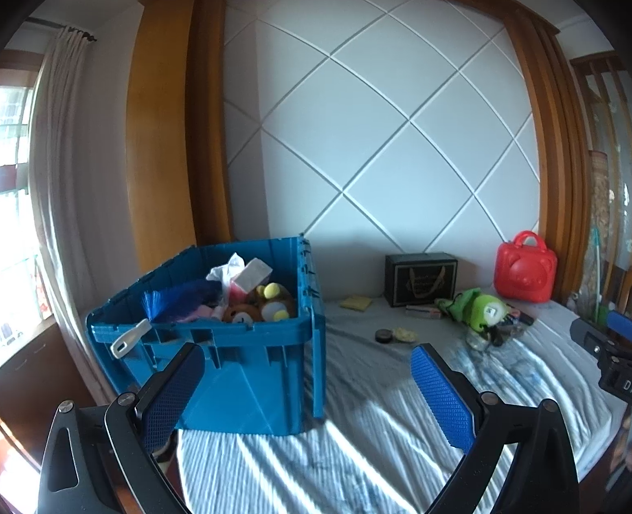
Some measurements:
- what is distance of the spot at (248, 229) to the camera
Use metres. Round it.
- Roughly 0.98 m.
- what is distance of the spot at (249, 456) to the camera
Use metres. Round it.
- Roughly 0.36 m.
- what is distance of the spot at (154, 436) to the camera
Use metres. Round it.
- Roughly 0.06 m.
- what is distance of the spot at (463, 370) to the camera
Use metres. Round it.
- Roughly 0.54 m.
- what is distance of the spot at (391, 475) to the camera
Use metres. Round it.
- Roughly 0.30 m.
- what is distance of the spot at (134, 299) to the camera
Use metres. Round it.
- Roughly 0.43 m.
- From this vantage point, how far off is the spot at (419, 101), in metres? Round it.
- 0.84 m.
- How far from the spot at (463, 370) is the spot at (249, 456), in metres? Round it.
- Roughly 0.56 m.
